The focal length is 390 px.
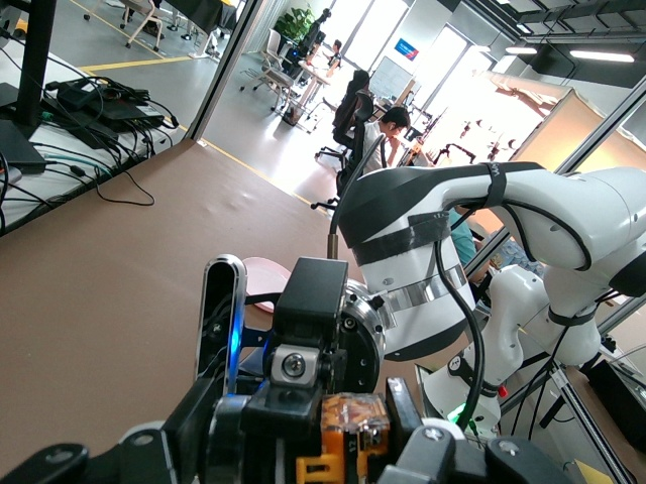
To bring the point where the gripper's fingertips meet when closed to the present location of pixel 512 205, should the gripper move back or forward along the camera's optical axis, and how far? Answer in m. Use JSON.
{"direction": "forward", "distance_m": 0.296}

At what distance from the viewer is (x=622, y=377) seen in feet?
5.634

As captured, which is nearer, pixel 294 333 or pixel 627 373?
pixel 294 333

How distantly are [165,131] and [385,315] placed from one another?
1187mm

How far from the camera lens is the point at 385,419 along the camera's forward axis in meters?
0.138

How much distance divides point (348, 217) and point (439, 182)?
102mm

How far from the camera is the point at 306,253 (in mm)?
1258

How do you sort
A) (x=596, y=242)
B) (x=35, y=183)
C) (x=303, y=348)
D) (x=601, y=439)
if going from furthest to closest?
(x=601, y=439), (x=35, y=183), (x=596, y=242), (x=303, y=348)

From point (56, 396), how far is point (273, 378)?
0.537m

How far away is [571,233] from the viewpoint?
1.468 feet

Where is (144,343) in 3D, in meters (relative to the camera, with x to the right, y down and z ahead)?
(-0.314, 0.168, 0.673)

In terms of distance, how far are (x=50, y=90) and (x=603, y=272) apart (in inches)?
52.26

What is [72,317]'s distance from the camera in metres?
0.636

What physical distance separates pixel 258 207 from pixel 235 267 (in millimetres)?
1131

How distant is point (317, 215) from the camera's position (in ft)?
5.122

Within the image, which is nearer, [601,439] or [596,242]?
[596,242]

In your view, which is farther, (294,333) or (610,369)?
(610,369)

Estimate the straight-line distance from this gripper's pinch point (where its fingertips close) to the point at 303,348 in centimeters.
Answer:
1.9

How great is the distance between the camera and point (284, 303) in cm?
18.3

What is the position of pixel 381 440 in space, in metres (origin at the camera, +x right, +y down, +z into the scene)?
(0.019, 0.066, 0.133)

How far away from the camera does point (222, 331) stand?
0.201 metres

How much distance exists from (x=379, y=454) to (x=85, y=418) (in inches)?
21.82

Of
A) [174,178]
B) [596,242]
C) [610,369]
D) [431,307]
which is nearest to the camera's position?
[431,307]

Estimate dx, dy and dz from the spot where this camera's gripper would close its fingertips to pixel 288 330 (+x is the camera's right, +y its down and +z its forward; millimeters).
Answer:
(-7, -24, 16)

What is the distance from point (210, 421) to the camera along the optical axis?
14.2 cm

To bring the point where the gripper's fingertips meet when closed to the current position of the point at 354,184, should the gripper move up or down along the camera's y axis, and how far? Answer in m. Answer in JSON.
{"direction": "up", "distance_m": 0.127}

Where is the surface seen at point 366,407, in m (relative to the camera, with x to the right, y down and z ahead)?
(0.015, 0.060, 0.146)
